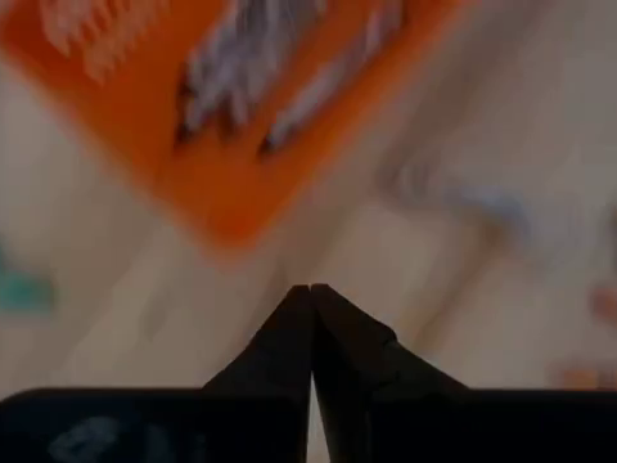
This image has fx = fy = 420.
The real-world distance between the surface at (576,104) and the surface at (154,154) is approximately 18.8cm.
From the lens, the surface at (154,154) is about 17.9cm away.
The surface at (163,322) has a depth from the camera of 18.0cm.
The surface at (109,314) lies at roughly 17.9cm from the camera.
